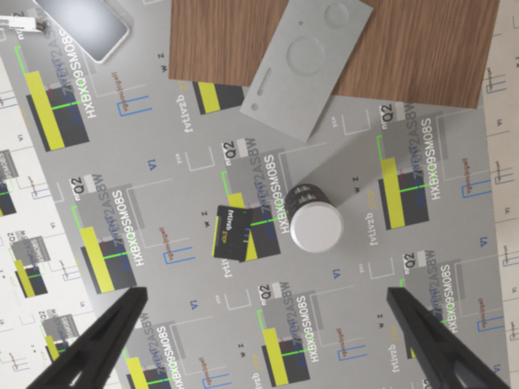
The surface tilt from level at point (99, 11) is 0°.
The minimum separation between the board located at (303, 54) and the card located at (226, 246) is 0.127 m.
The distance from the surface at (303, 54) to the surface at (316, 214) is 0.228 m.
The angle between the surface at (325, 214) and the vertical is 90°.
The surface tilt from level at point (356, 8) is 0°.
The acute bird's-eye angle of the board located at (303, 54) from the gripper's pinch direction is 64°.
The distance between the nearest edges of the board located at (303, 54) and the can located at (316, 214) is 0.061 m.
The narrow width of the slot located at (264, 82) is 0.007 m.
